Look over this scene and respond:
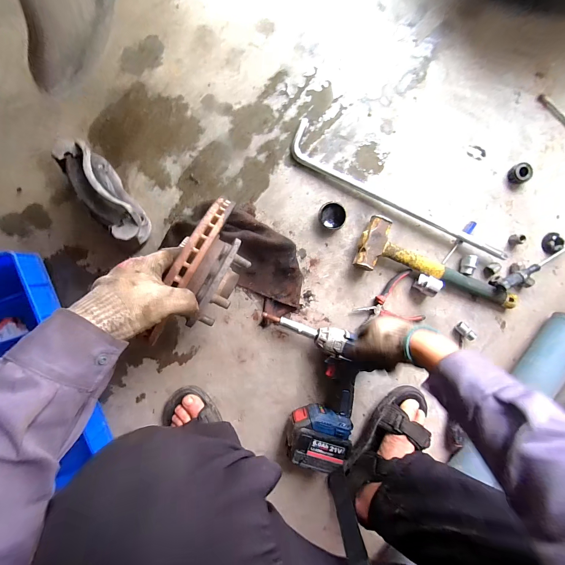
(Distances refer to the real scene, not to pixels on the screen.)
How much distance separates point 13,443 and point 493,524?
520 millimetres

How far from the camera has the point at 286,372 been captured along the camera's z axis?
0.574 m

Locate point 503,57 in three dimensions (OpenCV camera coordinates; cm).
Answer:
(47.7, -48.6, 57.1)

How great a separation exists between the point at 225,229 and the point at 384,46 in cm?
51.2

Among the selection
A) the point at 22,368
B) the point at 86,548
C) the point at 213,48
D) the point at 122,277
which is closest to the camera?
the point at 86,548

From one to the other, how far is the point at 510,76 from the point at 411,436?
0.779 metres

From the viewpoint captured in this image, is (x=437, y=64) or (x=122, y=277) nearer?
(x=122, y=277)

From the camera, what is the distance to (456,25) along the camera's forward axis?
1.863 feet

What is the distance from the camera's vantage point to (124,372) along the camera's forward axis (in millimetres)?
553

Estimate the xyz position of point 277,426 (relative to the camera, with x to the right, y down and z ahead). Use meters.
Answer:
(-0.010, 0.310, 0.572)

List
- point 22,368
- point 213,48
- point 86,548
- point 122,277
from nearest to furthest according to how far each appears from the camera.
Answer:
point 86,548, point 22,368, point 122,277, point 213,48

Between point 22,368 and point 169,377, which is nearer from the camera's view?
point 22,368

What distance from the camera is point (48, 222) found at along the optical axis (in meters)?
0.532

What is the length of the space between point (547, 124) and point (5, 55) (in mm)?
1129

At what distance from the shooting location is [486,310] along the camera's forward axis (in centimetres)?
58.3

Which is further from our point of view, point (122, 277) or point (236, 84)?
point (236, 84)

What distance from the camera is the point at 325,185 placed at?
56.0 cm

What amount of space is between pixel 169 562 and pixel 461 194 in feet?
2.364

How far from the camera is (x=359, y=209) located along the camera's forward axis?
1.849 feet

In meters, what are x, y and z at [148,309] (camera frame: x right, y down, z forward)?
(-0.138, 0.028, 0.272)

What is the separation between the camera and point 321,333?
0.525 meters

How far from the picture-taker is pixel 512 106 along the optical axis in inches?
22.65

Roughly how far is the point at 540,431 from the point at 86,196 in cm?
67.3
